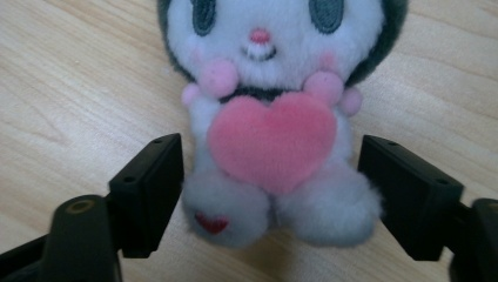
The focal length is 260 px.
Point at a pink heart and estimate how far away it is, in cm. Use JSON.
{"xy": [270, 141], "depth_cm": 5.9}
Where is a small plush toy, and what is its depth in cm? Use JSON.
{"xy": [274, 56], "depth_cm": 6.5}
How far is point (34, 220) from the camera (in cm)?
11.2
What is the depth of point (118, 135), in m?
0.11
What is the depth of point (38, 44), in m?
0.11
